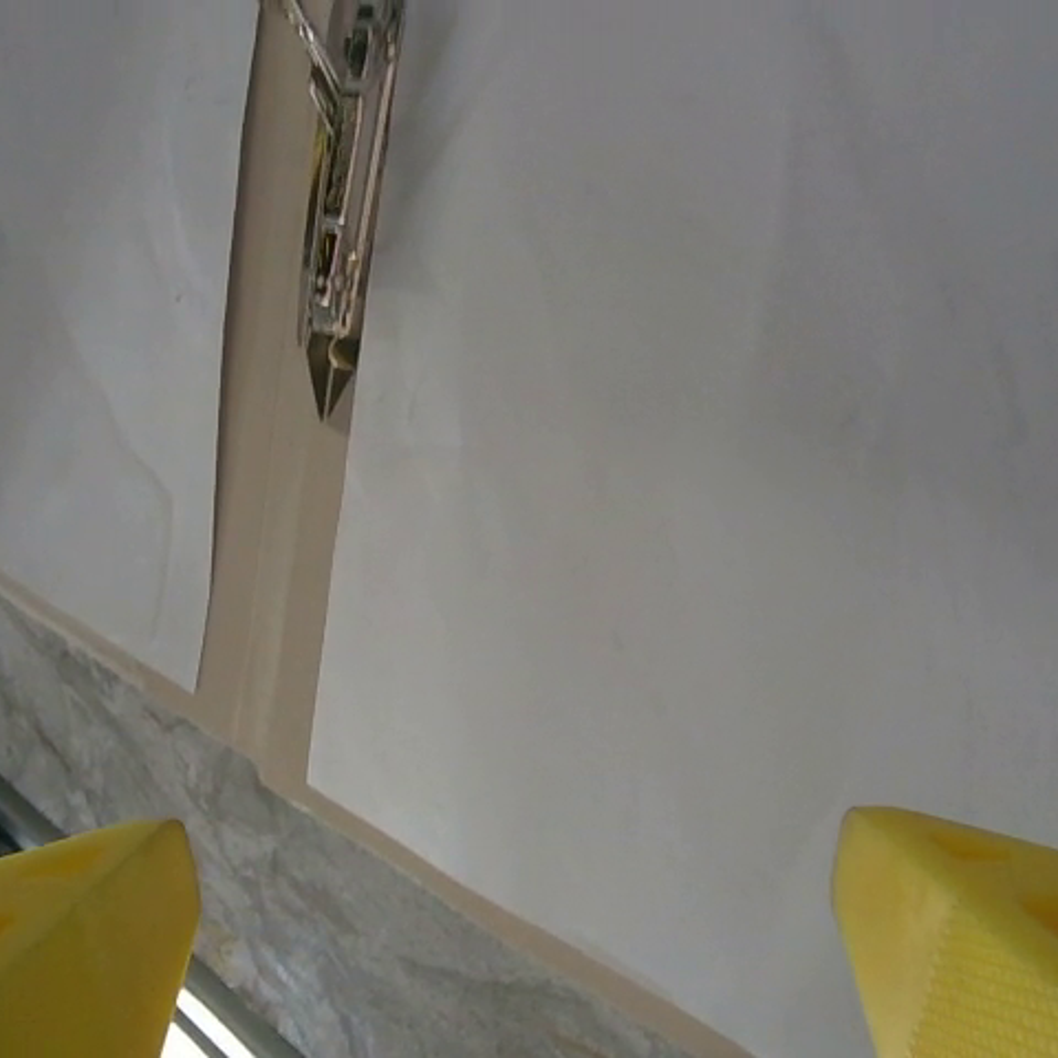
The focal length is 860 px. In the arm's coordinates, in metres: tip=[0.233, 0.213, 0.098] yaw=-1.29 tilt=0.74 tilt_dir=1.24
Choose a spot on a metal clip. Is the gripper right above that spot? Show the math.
Metal clip: pixel (358, 54)
Spot straight below the gripper: (779, 698)
Gap right in the image ≈ -0.094 m
Gap up in the image ≈ 0.143 m
Image right, in the arm's axes = (cos(yaw), sin(yaw)) = (cos(-1.29), sin(-1.29)) = (0.277, -0.961)
Image up, in the arm's axes = (-sin(yaw), cos(yaw)) = (0.961, 0.277)
Move = gap right · image right + gap up · image up = -0.094 · (0.277, -0.961) + 0.143 · (0.961, 0.277) = (0.111, 0.130) m
Goal = tip + move = (0.233, 0.213) + (0.111, 0.130) = (0.344, 0.343) m
Length of the move = √(0.111² + 0.130²) = 0.171 m
Lined up (within 0.02 m)? 0.171 ≥ 0.02, so no
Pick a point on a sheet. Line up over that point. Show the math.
Sheet: pixel (78, 122)
Spot straight below the gripper: (779, 698)
Gap right in the image ≈ -0.228 m
Gap up in the image ≈ 0.163 m
Image right, in the arm's axes = (cos(yaw), sin(yaw)) = (cos(-1.29), sin(-1.29)) = (0.277, -0.961)
Image up, in the arm's axes = (-sin(yaw), cos(yaw)) = (0.961, 0.277)
Move = gap right · image right + gap up · image up = -0.228 · (0.277, -0.961) + 0.163 · (0.961, 0.277) = (0.093, 0.264) m
Goal = tip + move = (0.233, 0.213) + (0.093, 0.264) = (0.326, 0.477) m
Length of the move = √(0.093² + 0.264²) = 0.280 m
Lined up before moving (within 0.02 m)? 0.280 ≥ 0.02, so no
